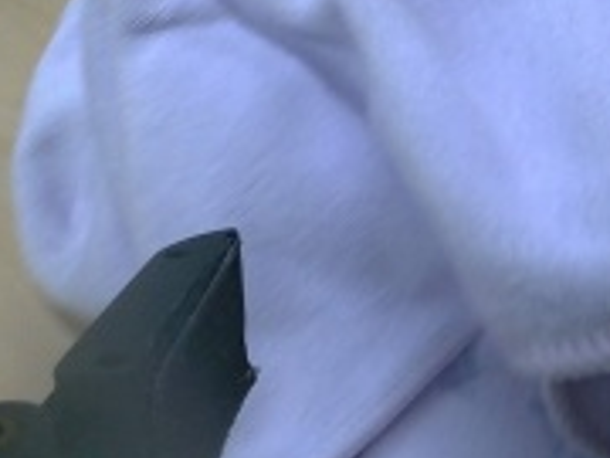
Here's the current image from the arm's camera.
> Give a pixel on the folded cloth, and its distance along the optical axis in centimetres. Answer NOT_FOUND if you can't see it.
(472, 415), 17.0 centimetres
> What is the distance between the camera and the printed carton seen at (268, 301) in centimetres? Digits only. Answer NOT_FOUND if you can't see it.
NOT_FOUND
